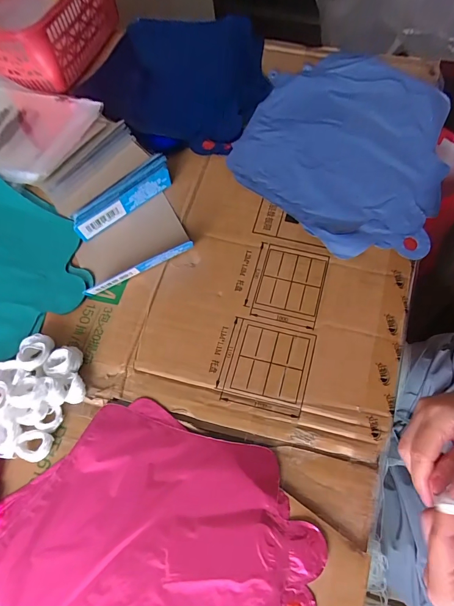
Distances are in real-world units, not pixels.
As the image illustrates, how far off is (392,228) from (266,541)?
0.331 metres

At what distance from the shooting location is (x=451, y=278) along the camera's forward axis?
0.820 meters

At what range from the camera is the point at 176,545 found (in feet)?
0.828

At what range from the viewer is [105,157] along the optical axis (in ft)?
1.480

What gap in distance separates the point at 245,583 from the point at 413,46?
86.19 inches

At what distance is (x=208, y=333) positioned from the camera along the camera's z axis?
33.7 centimetres

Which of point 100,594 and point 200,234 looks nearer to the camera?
point 100,594

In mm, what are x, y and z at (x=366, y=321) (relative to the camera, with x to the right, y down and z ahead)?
(139, 20, 328)

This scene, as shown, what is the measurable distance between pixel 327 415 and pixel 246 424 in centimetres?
7.4

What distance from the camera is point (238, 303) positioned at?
0.348 meters

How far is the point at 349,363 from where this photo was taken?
310 millimetres

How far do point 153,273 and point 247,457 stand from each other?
0.207 meters

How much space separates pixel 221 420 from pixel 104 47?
21.72 inches

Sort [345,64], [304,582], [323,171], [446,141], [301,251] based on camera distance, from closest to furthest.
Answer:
[304,582], [301,251], [323,171], [345,64], [446,141]

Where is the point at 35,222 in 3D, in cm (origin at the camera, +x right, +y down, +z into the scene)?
(-20.8, -8.1, 42.7)

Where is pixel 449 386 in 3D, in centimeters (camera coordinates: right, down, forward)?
(30.0, 11.4, 41.8)

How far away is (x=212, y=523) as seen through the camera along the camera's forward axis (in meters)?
0.256

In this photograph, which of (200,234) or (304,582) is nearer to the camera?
(304,582)

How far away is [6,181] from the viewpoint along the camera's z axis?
46.0cm

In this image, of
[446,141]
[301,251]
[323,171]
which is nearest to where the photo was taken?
[301,251]

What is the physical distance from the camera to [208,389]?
31.1 centimetres

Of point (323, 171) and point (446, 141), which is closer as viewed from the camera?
point (323, 171)

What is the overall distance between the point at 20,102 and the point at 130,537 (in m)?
0.543
